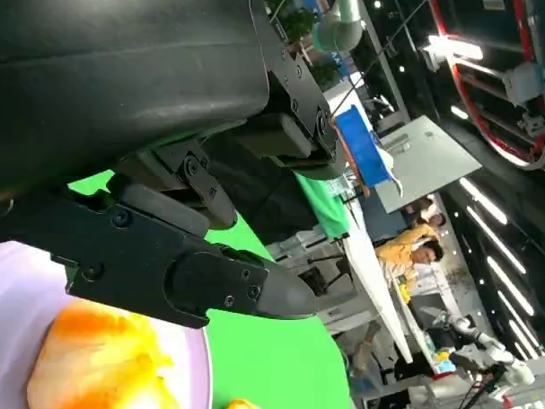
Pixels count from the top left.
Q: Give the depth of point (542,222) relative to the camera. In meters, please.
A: Approximately 4.531 meters
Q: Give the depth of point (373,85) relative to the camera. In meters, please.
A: Approximately 5.856 meters
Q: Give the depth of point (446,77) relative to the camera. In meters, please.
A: Approximately 5.493 meters
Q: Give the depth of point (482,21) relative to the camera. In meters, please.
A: Approximately 4.883 meters
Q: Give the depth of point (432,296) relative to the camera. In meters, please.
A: Approximately 2.381 meters
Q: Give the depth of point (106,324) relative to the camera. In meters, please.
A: Approximately 0.200 meters
